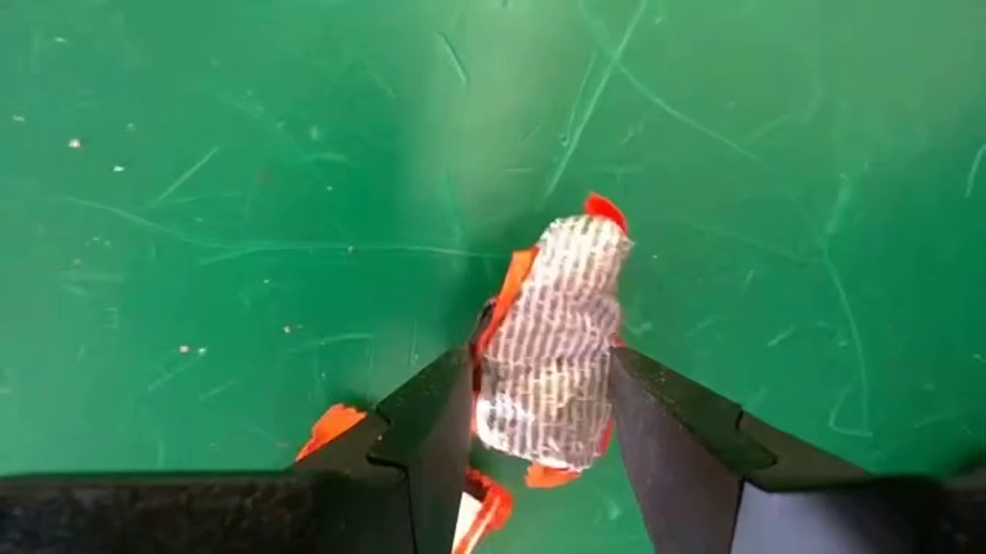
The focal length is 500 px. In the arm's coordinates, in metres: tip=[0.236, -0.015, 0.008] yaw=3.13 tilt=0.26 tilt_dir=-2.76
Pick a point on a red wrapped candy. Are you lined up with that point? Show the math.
Red wrapped candy: pixel (550, 347)
Spot straight below the gripper: (543, 368)
Offset right in the picture ≈ -0.001 m
Offset up in the picture ≈ 0.007 m
Picture right, in the arm's axes = (cos(yaw), sin(yaw)) = (cos(3.13), sin(3.13)) = (-1.000, 0.012)
Picture up, in the arm's axes = (-sin(yaw), cos(yaw)) = (-0.012, -1.000)
Move = offset right * picture right + offset up * picture up = -0.001 * (-1.000, 0.012) + 0.007 * (-0.012, -1.000) = (0.001, -0.007) m
Target = tip + move = (0.236, -0.015) + (0.001, -0.007) = (0.237, -0.022) m
Length of the move = sqrt(0.001^2 + (-0.007)^2) = 0.007 m
Lined up (within 0.02 m)? 0.007 < 0.02, so yes
